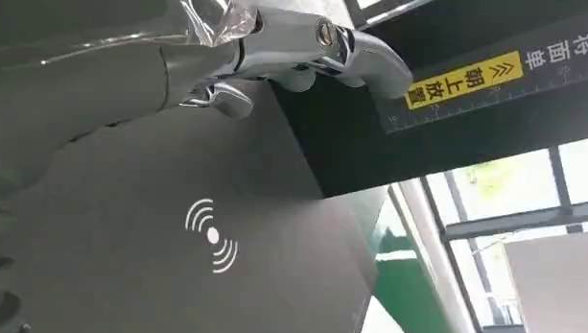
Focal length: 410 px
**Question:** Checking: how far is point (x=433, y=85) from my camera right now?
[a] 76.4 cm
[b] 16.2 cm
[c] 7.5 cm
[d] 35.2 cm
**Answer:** d

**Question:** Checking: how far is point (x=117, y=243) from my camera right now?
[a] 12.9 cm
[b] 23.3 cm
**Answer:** b

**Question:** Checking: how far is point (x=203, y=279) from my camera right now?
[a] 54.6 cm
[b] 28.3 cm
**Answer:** b

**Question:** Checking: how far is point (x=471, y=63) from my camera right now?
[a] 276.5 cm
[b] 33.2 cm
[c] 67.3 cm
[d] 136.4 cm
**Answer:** b

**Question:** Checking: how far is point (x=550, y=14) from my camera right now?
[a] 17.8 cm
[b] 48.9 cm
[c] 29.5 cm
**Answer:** c

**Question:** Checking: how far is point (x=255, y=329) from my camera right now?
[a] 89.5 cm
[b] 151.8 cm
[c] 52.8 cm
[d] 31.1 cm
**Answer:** d

